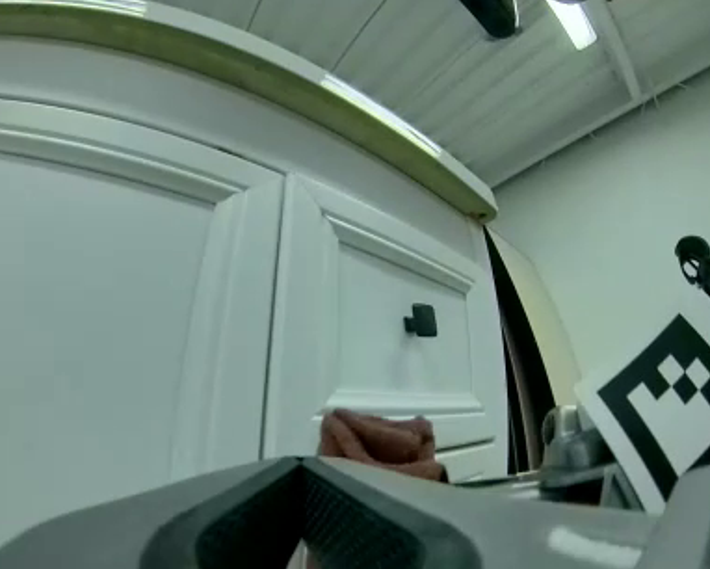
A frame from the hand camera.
**Question:** Please estimate how far the spot at pixel (350,64) lies from the spot at pixel (274,318). Report lengths in cm. Round it.
**Answer:** 256 cm

**Question:** If I drew a straight line from the spot at pixel (387,322) to the spot at pixel (526,426), how long would it be? Report lengths in cm. Round it.
**Answer:** 176 cm

**Question:** The spot at pixel (543,216) farther than the spot at pixel (305,378) by? Report lengths in cm. Round it.
**Answer:** 231 cm

**Question:** Quick sanity check: the spot at pixel (274,318) more than 40 cm out from the camera? (yes/no)
**Answer:** No

**Question:** Okay, how far behind the spot at pixel (526,426) does the spot at pixel (517,274) sit? Report lengths in cm. Round it.
**Answer:** 49 cm

**Question:** depth from camera for the spot at pixel (387,322)
Report lengths in cm. Round it.
**Answer:** 25 cm

**Question:** How far away from the viewer does the spot at pixel (350,64) sit? Report lengths in cm. Round it.
**Answer:** 200 cm

